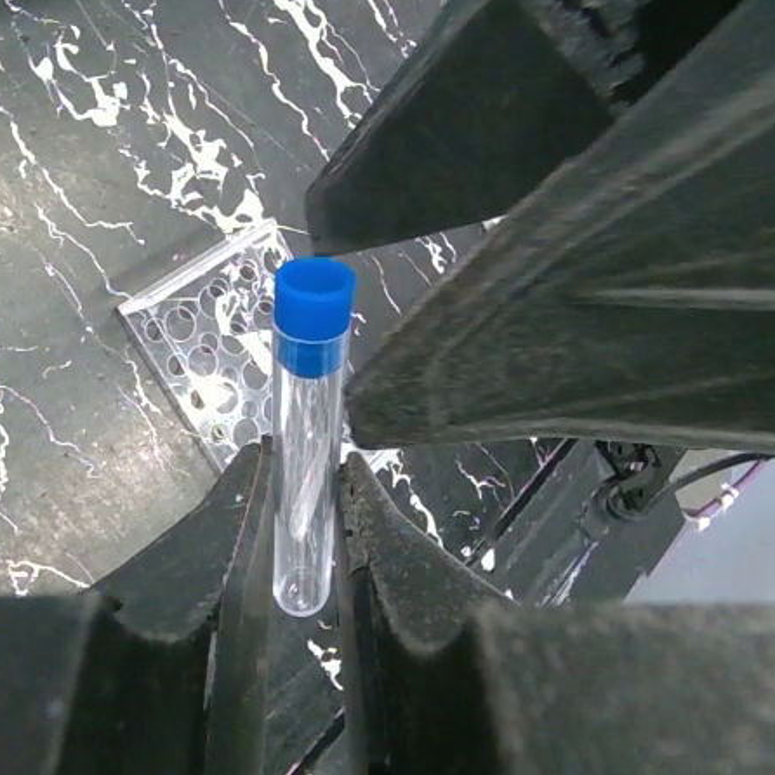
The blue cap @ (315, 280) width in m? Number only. 0.012
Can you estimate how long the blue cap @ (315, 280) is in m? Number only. 0.019
